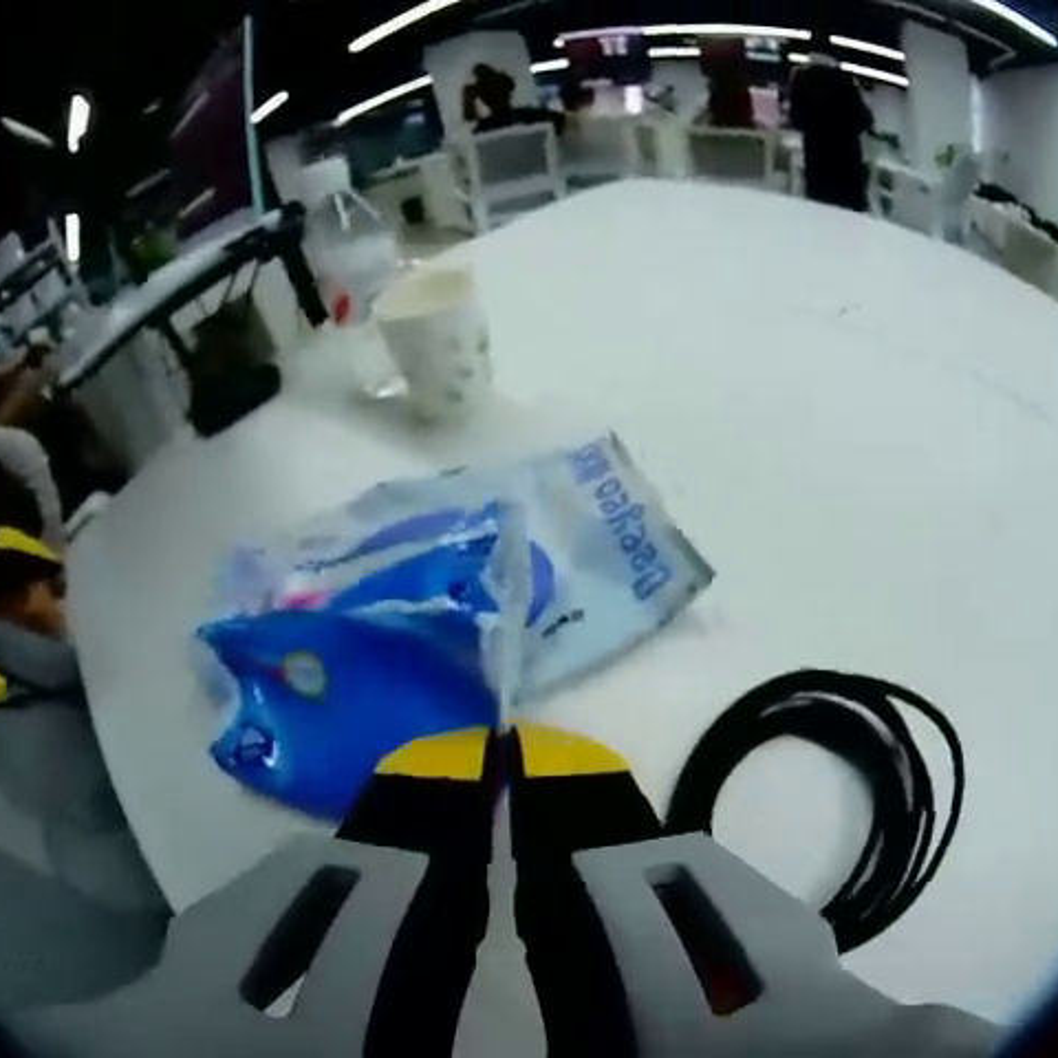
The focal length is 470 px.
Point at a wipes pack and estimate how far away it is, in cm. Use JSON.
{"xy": [444, 600], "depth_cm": 13.6}
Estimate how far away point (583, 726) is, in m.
0.151
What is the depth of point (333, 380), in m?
0.376
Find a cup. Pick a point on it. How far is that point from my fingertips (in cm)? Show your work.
Where the fingertips would meet: pixel (525, 707), depth ≈ 12.8 cm
Cup: pixel (428, 314), depth ≈ 22.6 cm
Ahead = object depth - fingertip depth = 22.6 - 12.8 = 9.8 cm
Right of the fingertips ≈ -4.1 cm
Down from the fingertips ≈ -16.0 cm
Straight-line distance = sqrt(ahead^2 + right^2 + down^2) = sqrt(9.8^2 + (-4.1)^2 + (-16.0)^2) = 19.2 cm
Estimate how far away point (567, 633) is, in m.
0.166
